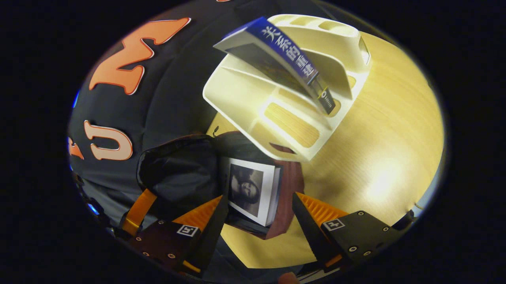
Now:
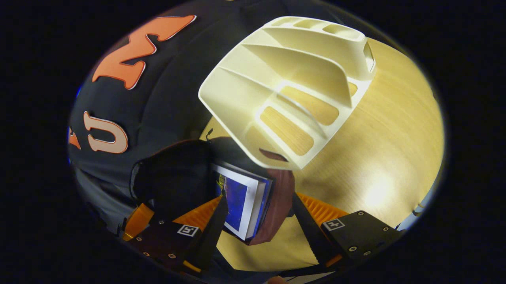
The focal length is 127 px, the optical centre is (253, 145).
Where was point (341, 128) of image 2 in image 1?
[344, 119]
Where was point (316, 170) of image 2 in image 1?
[322, 161]
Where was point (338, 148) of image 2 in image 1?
[343, 138]
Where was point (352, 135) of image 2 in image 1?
[355, 124]
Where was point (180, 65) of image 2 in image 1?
[180, 68]
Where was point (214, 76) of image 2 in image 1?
[217, 76]
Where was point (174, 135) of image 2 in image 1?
[179, 136]
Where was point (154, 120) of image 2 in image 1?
[159, 123]
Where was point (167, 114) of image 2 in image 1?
[170, 117]
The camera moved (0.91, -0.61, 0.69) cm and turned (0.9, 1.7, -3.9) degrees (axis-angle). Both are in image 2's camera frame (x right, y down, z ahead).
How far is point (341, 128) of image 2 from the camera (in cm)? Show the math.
Match in image 1: (344, 119)
Lens distortion: too large to triangulate
Estimated depth ≈ 20.0 cm
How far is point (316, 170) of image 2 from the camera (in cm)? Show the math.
Match in image 1: (322, 161)
Lens distortion: too large to triangulate
Estimated depth ≈ 22.0 cm
